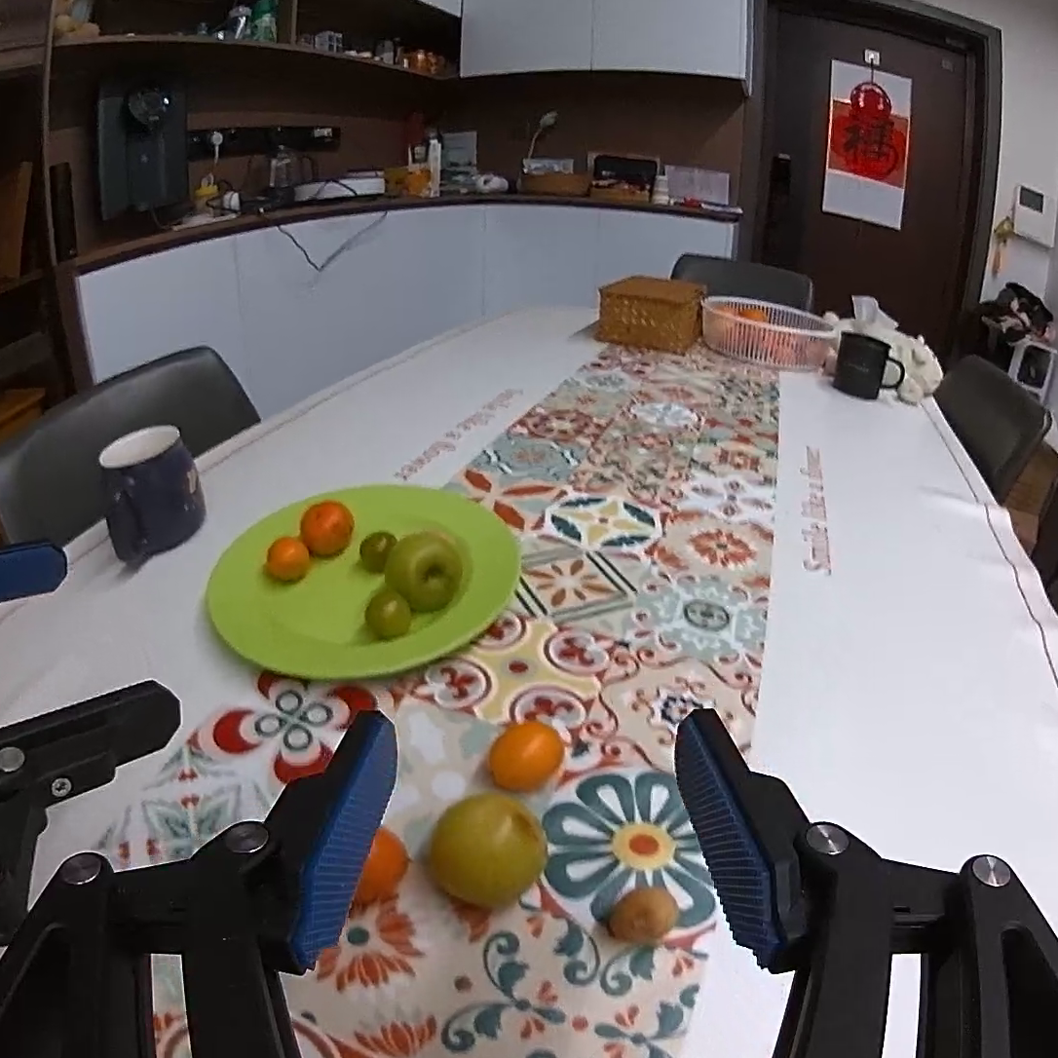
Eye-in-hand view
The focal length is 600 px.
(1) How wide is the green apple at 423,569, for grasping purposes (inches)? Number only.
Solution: 2.0
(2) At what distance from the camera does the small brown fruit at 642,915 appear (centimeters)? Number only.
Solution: 20.4
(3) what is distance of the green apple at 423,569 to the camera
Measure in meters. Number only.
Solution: 0.360
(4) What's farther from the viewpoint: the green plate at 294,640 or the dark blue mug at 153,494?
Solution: dark blue mug
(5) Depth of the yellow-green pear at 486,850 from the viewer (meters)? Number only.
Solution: 0.210
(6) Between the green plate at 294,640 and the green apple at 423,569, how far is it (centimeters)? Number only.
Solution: 9.2
